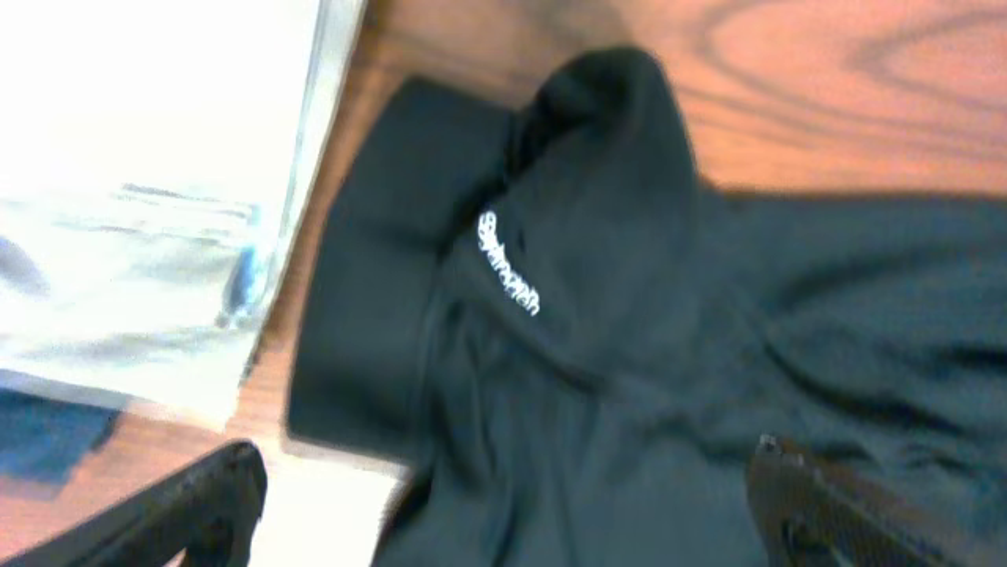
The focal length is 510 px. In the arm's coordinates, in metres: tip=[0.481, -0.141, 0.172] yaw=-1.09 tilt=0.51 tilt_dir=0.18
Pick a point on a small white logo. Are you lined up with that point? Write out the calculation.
Small white logo: at (505, 265)
Going straight down, the gripper lands at: (451, 359)
Offset right in the image ≈ 0.025 m
Offset up in the image ≈ 0.049 m
Image right, in the arm's axes = (cos(yaw), sin(yaw)) = (cos(-1.09), sin(-1.09)) = (0.462, -0.887)
Image up, in the arm's axes = (-sin(yaw), cos(yaw)) = (0.887, 0.462)
Move = offset right × image right + offset up × image up = 0.025 × (0.462, -0.887) + 0.049 × (0.887, 0.462) = (0.055, 0.000) m
Goal = tip + move = (0.481, -0.141) + (0.055, 0.000) = (0.536, -0.141) m
Length of the move = √(0.055² + 0.000²) = 0.055 m
Lined up (within 0.02 m)? 0.055 ≥ 0.02, so no
